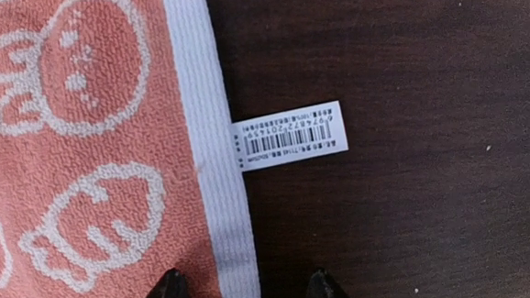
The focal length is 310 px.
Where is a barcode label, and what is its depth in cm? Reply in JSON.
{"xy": [292, 136], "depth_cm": 9.4}
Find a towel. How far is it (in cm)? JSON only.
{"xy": [63, 82], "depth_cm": 9.2}
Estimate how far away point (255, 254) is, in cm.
9.3
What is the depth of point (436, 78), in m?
0.092
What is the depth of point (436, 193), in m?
0.091
